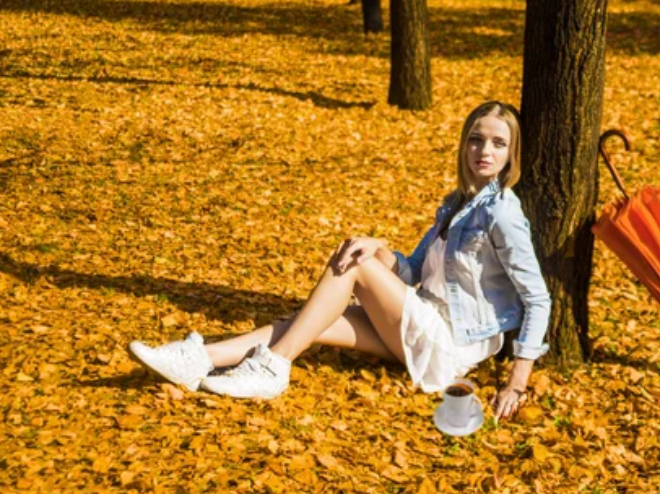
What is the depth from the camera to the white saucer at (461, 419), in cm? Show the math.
Opposite edges: (433, 416), (484, 416)
Physical span across the view ≈ 21.4 cm
Span in pixels = 484 - 433 = 51 px
Focal length ≈ 1050 px
Depth = focal length * physical span / span in pixels = 1050 * 21.4 / 51 = 440.6 cm
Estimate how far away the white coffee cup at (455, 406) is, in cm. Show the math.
Opposite edges: (458, 380), (458, 433)
Physical span across the view ≈ 22.1 cm
Span in pixels = 433 - 380 = 53 px
Depth = focal length * physical span / span in pixels = 1050 * 22.1 / 53 = 437.8 cm
